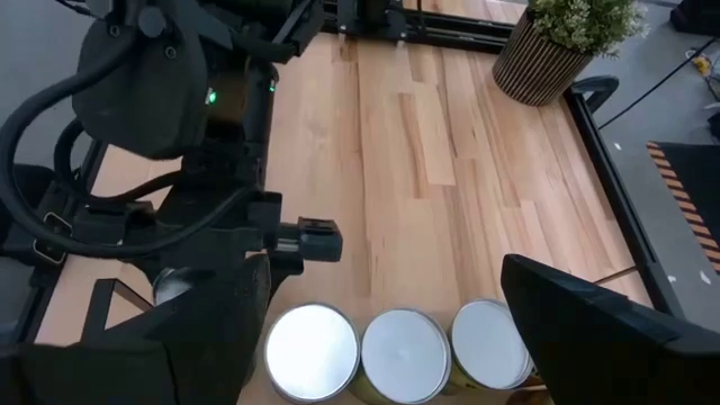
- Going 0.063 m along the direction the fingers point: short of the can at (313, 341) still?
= Yes
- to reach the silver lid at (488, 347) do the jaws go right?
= Yes
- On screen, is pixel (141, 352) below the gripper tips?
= Yes
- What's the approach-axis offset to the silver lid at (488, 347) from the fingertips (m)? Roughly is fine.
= 0.13
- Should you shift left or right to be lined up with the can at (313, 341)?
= left
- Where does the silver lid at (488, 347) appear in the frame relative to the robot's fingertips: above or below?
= Below
